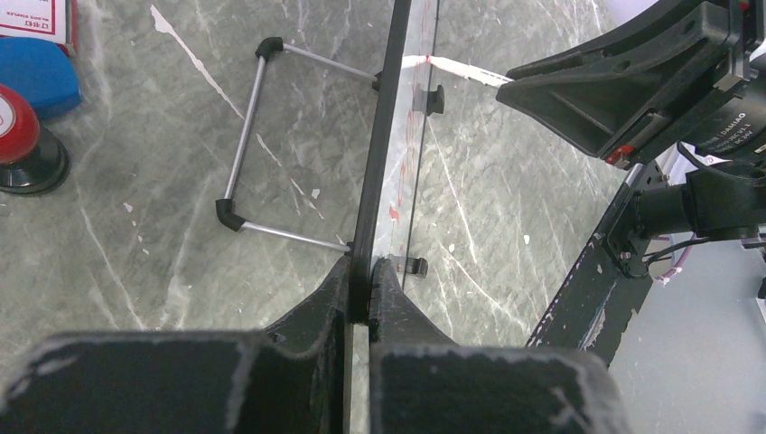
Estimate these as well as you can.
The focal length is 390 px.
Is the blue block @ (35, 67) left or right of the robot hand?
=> left
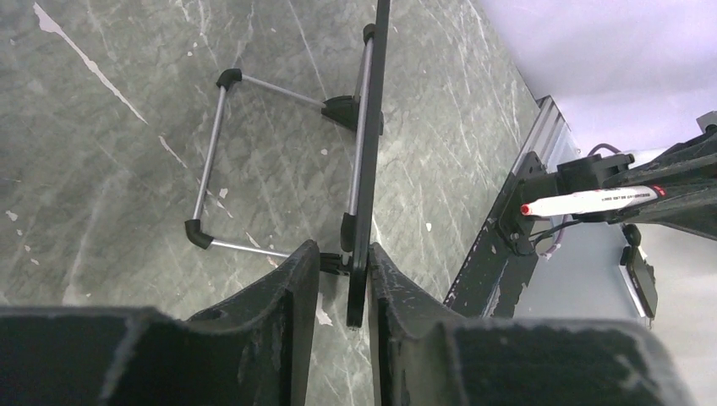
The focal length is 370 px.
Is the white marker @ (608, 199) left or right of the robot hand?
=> right
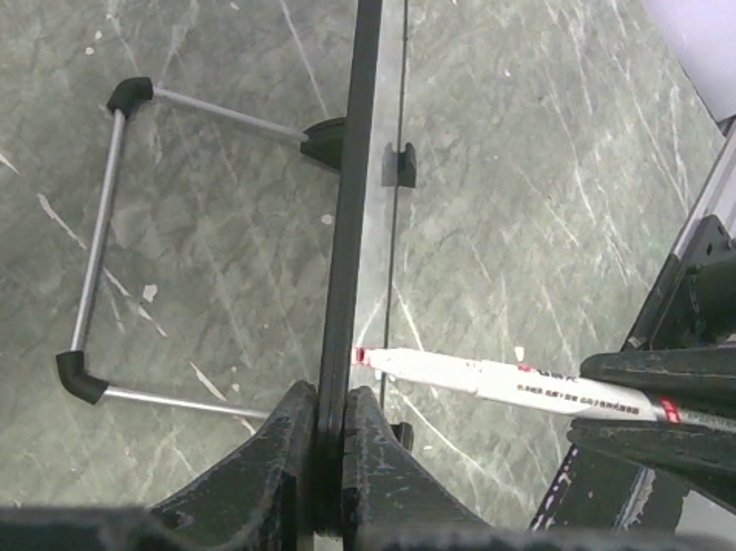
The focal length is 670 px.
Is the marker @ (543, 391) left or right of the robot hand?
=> right
